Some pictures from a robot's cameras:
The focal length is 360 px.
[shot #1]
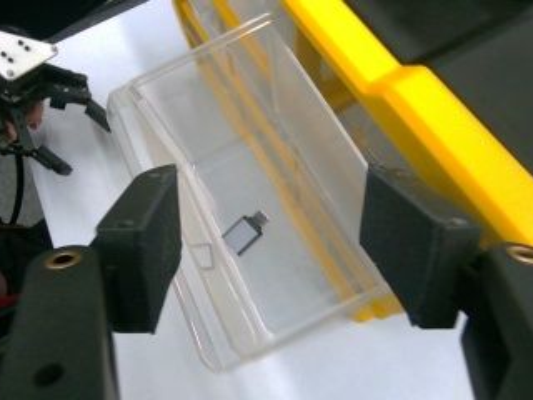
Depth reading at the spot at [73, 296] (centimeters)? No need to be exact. 6cm
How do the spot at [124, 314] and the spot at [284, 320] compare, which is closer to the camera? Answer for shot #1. The spot at [124, 314]
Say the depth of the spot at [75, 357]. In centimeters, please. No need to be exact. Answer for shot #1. 5cm
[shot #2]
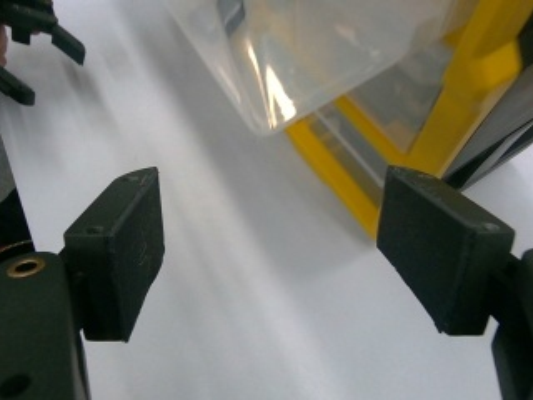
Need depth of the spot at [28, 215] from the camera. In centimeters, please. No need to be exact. 36cm
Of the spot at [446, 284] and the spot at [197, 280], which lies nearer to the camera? The spot at [446, 284]
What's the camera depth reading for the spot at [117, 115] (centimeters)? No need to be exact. 40cm
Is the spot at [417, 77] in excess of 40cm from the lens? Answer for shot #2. No
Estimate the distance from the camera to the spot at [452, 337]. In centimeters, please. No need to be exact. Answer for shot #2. 28cm
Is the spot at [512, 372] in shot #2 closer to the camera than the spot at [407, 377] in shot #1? Yes
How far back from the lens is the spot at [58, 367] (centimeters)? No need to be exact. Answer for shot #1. 5cm
